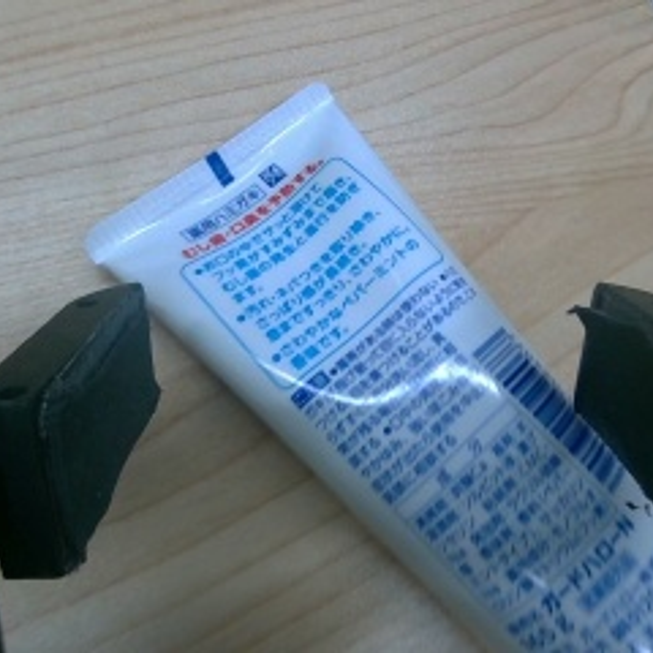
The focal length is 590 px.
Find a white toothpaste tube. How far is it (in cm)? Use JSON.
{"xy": [401, 409], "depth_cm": 9.7}
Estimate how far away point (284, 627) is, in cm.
11.3
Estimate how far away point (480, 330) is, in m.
0.101
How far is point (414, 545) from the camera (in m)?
0.111
